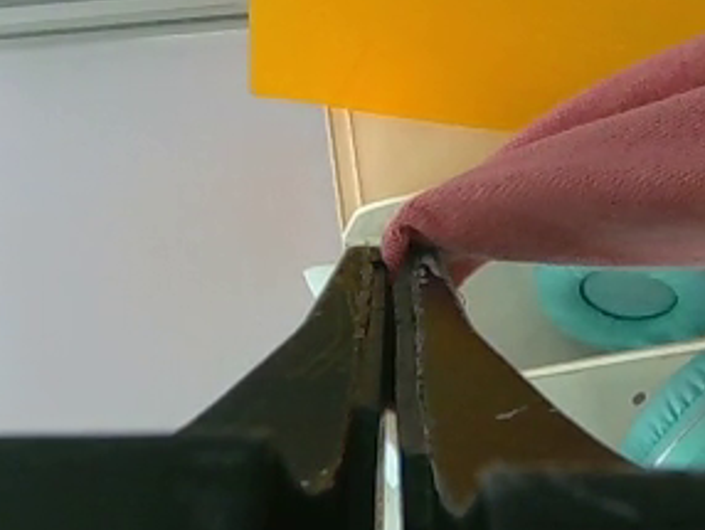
1. Can you tell how far point (200, 20) is from the camera? Reply in plain English.
52.3 centimeters.
2. What's the distance to point (370, 99) from the camera position? Reply in plain English.
About 47.2 centimeters from the camera.
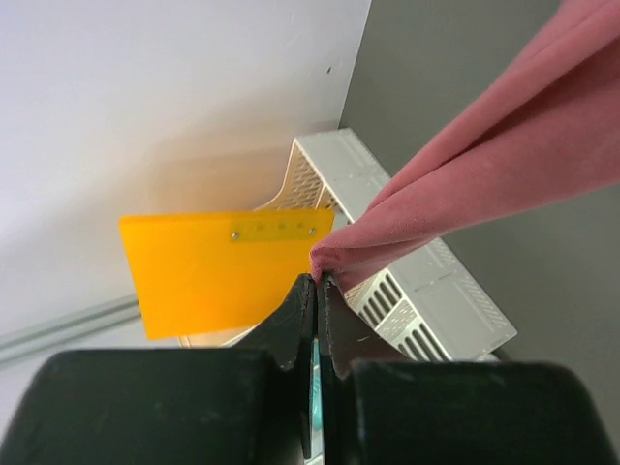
3. Can you tell how far point (324, 221) is from the camera? Reply in plain English.
43.0 centimeters.
4. What's the distance to point (321, 269) from the camera position? Reply in plain English.
About 13.8 centimeters from the camera.
